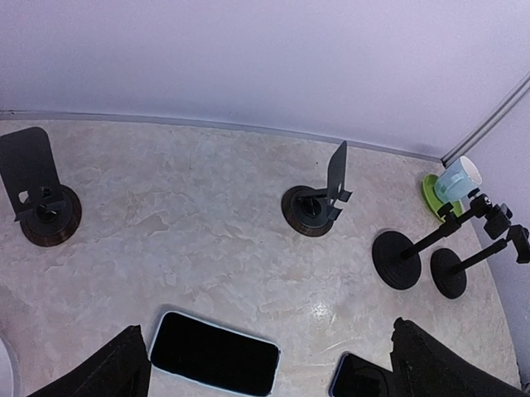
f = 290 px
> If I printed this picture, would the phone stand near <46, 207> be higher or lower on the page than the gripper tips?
higher
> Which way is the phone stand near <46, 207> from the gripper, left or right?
left
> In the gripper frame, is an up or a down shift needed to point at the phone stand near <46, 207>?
down
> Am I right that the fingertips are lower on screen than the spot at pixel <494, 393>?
no
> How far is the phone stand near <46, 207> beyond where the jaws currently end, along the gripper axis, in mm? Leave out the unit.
178
